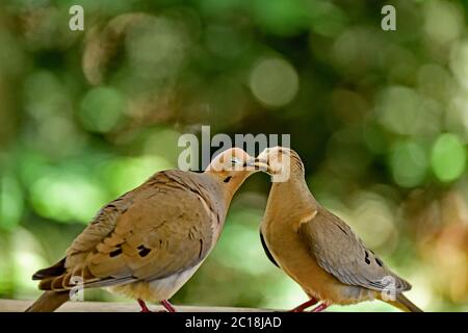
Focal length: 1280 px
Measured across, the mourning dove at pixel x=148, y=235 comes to nine centimetres.
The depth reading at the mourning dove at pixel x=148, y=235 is one hundred thirteen centimetres.
